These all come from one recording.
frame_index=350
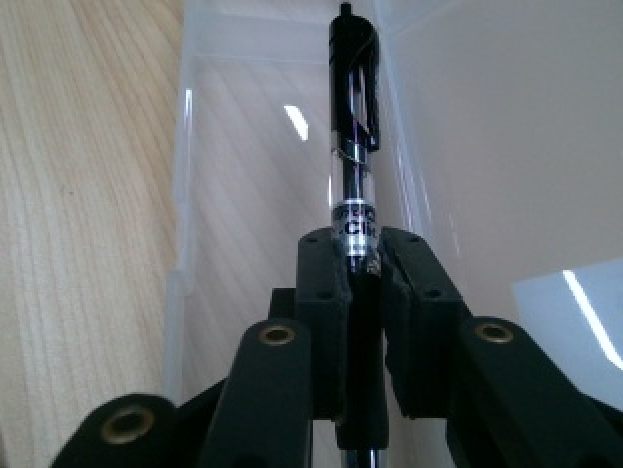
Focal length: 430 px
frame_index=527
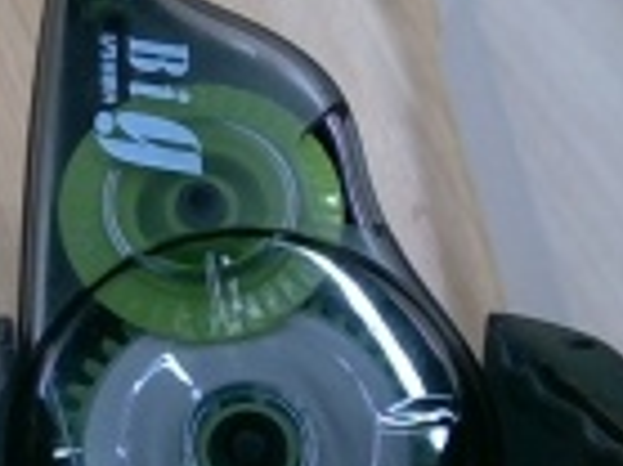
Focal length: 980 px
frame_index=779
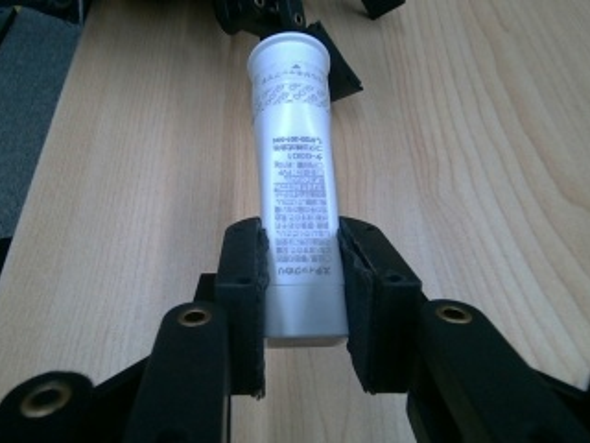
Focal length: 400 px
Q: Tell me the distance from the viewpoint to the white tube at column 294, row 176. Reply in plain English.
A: Roughly 3.6 inches from the viewpoint.
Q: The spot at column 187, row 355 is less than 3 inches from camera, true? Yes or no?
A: Yes
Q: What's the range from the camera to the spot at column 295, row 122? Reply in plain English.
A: About 3.6 inches from the camera.
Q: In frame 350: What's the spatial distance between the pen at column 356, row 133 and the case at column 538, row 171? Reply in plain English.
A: My estimate is 4.2 inches.
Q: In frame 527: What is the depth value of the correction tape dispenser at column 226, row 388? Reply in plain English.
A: Depth: 3.5 inches.
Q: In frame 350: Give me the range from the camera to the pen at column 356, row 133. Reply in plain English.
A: Close to 4.3 inches.
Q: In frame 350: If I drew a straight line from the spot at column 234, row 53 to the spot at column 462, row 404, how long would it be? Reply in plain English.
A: That's roughly 6.1 inches.
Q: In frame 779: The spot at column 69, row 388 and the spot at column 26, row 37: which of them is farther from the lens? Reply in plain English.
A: That's the spot at column 26, row 37.
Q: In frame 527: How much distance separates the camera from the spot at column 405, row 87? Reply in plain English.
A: Roughly 7.4 inches.
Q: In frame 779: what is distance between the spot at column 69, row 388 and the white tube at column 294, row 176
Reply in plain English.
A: About 2.3 inches.
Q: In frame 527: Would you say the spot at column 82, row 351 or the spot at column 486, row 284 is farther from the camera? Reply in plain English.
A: The spot at column 486, row 284, by depth.
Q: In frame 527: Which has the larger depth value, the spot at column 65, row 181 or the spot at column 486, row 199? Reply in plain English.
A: The spot at column 486, row 199 is further away.
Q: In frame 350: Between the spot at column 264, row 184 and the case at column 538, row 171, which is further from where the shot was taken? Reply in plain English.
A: The case at column 538, row 171 is further.
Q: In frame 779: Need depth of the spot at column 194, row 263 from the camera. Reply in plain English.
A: 6.2 inches from the camera.
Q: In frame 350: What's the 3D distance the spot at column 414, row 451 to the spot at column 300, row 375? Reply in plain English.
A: It's about 2.5 inches.
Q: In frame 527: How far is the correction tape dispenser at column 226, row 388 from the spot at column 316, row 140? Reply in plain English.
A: I'd say 1.1 inches.
